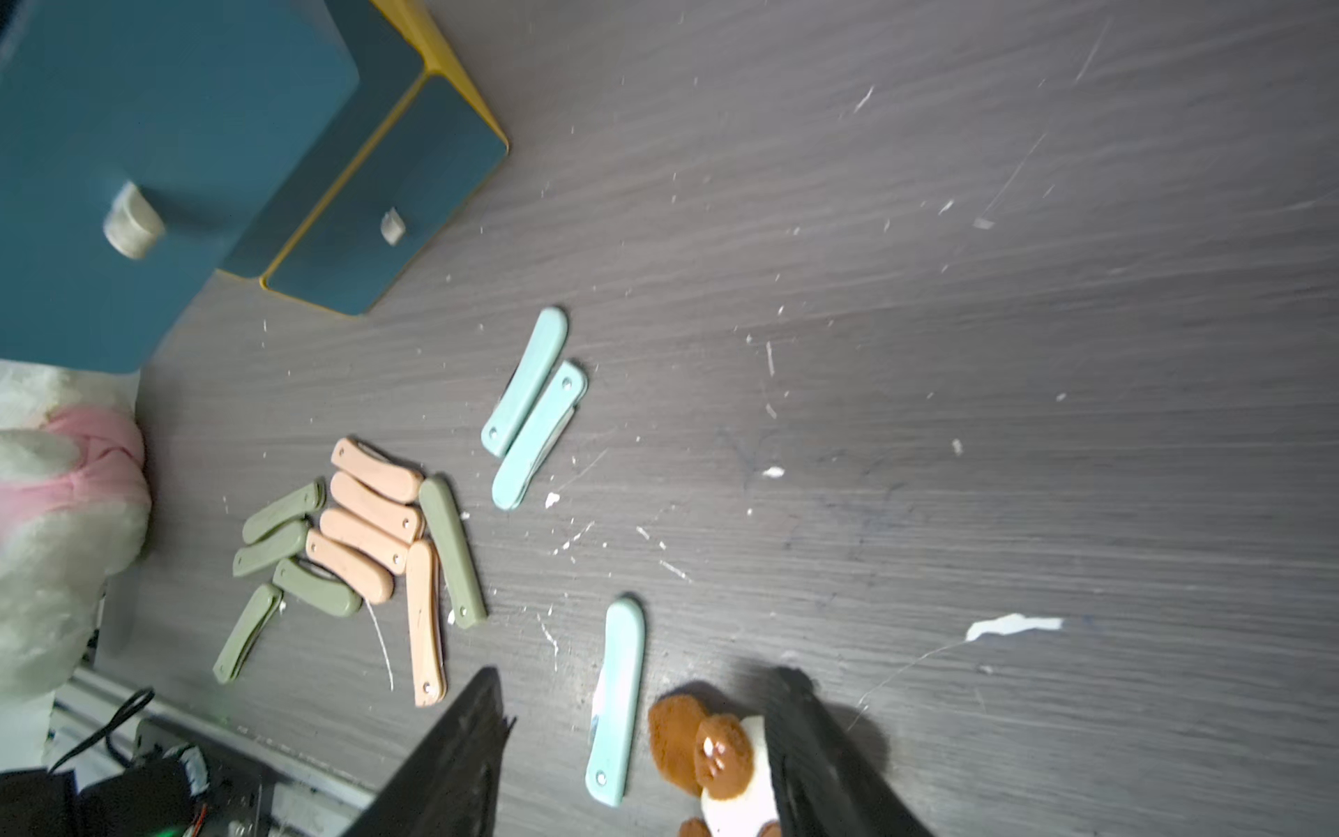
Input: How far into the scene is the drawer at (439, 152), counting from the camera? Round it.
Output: 31 centimetres
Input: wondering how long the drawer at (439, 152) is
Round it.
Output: 18 centimetres
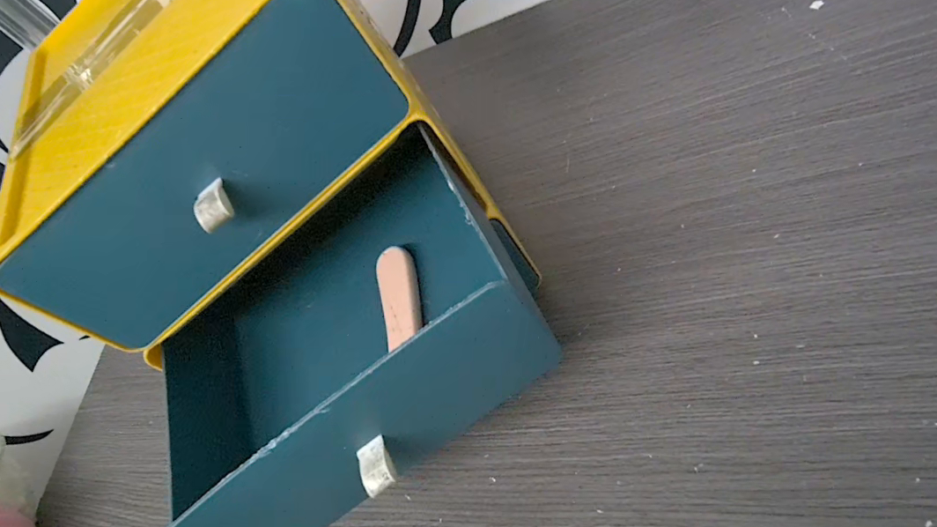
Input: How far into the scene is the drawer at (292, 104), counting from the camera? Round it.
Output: 24 centimetres
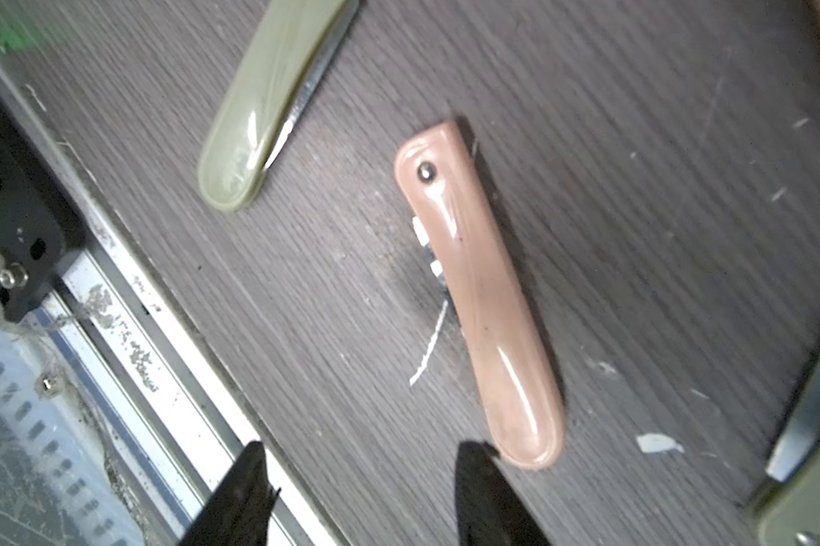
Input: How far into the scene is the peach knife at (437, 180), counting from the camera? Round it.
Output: 13 centimetres
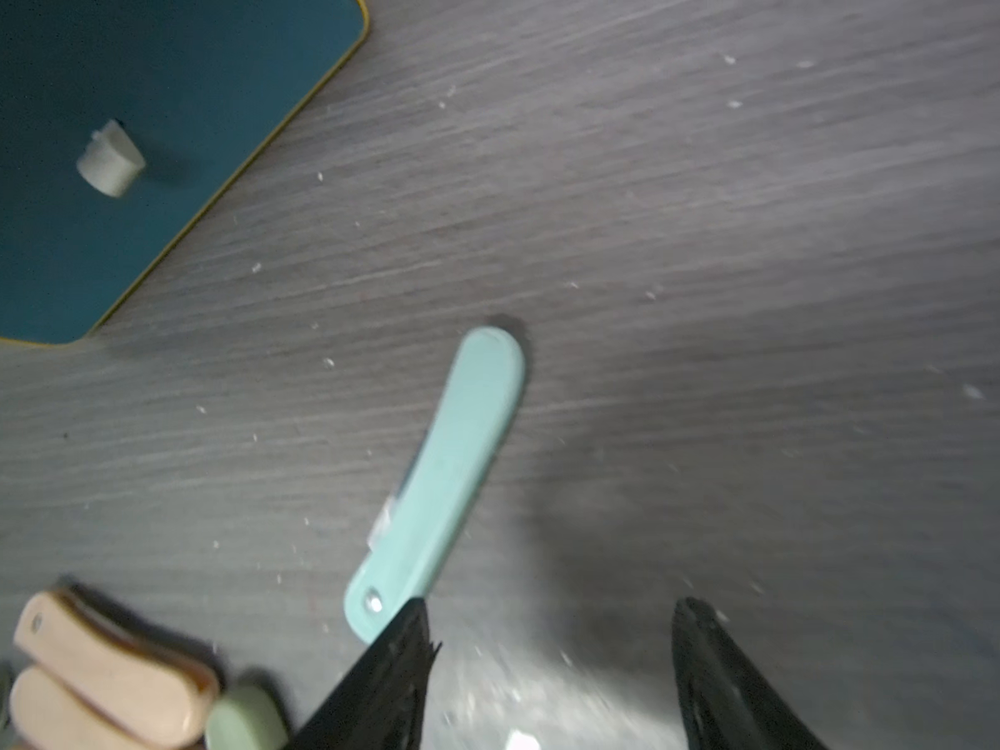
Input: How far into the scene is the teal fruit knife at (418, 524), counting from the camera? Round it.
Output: 13 centimetres
